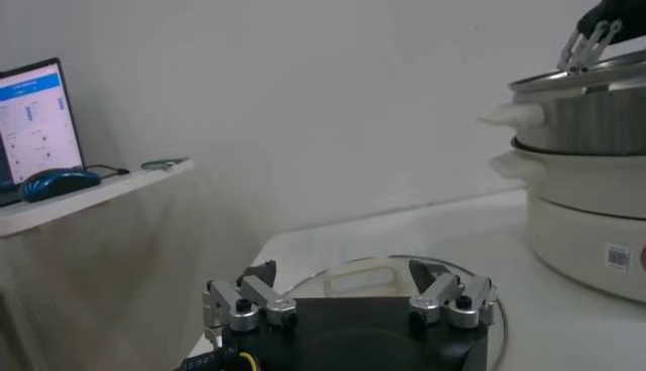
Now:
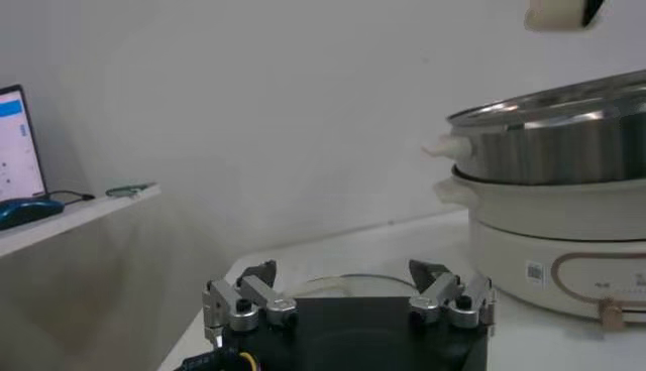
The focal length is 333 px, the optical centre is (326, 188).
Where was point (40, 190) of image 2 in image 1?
[78, 163]
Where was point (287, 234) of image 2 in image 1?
[320, 213]
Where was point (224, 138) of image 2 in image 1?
[257, 112]
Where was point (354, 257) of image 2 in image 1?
[394, 238]
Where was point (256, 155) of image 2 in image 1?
[290, 130]
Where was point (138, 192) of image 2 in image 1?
[173, 165]
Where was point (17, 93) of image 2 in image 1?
[55, 66]
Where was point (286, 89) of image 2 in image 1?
[322, 59]
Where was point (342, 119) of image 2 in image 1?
[382, 92]
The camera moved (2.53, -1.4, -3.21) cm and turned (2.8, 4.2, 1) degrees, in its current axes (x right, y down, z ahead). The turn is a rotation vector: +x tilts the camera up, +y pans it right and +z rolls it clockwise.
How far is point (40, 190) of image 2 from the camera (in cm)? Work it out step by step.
Match in image 1: (78, 163)
Lens distortion: small
With the camera's turn undone = (78, 163) rotated by (-2.8, -4.2, -1) degrees = (38, 183)
Disparity in y = 183 − 190 = -7 px, too small to triangulate
Depth ≈ 67.7 cm
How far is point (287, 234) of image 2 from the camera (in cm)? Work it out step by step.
Match in image 1: (320, 213)
Lens distortion: small
With the camera's turn undone = (320, 213) rotated by (-2.8, -4.2, -1) degrees = (296, 230)
Disparity in x = 296 − 287 = 9 px, too small to triangulate
Depth ≈ 76.9 cm
